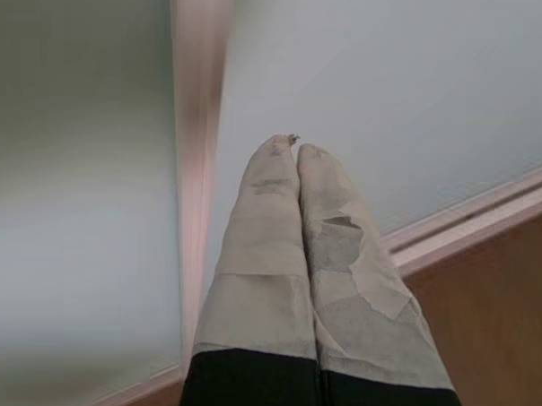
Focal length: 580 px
[request] How far is pixel (466,314) from where the picture was taken, in m?
[reply] ~0.862 m
[request] What is the depth value of pixel (490,385), in m?
[reply] ~0.826 m
[request] Estimate depth: pixel (516,251). Measure in m.
[reply] ~0.921 m
[request] If I'm looking through this camera, how far away is pixel (499,340), in m?
[reply] ~0.857 m
[request] Find the depth of pixel (518,323). Measure in m.
[reply] ~0.873 m
[request] what depth is pixel (499,315) at
Measure in m.
[reply] ~0.872 m
